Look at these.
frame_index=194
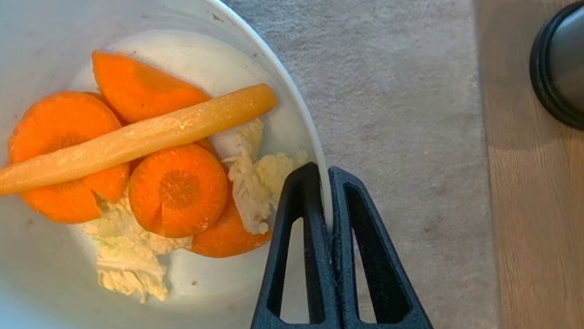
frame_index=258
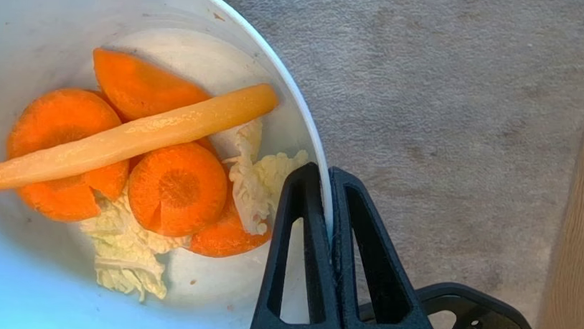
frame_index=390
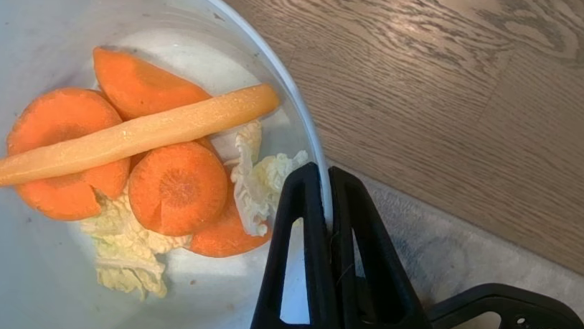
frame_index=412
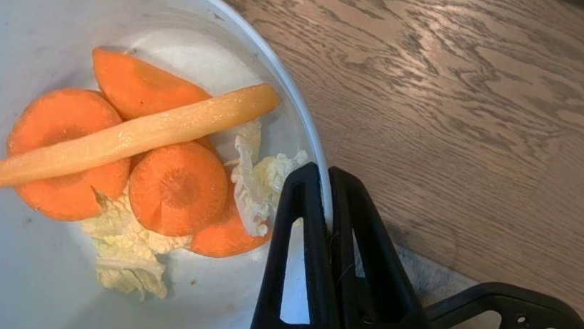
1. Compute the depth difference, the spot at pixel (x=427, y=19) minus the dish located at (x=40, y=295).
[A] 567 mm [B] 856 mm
[A] 567 mm
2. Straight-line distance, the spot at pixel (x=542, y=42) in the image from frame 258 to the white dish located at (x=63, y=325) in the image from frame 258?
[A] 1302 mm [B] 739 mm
[B] 739 mm
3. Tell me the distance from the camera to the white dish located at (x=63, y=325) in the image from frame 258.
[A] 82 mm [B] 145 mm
[B] 145 mm
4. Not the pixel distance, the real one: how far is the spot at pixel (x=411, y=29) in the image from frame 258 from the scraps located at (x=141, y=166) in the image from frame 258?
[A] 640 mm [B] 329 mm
[A] 640 mm
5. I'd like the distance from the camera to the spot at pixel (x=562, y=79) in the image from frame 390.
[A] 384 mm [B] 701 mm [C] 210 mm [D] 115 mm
[B] 701 mm
